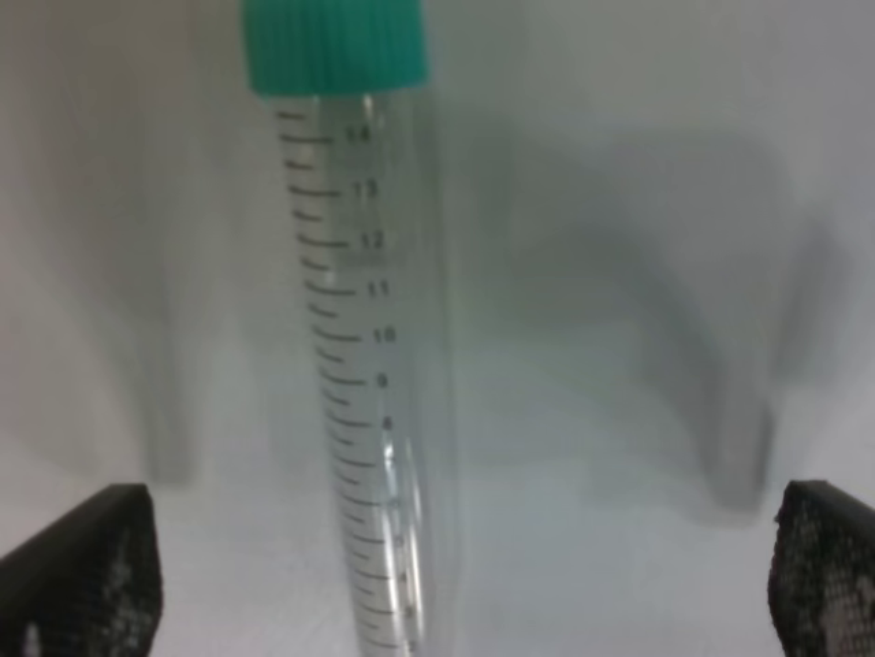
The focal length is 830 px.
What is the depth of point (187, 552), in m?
0.137
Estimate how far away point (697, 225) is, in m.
0.117
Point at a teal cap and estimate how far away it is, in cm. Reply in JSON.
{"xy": [308, 47], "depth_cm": 9.6}
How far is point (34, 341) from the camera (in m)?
0.124
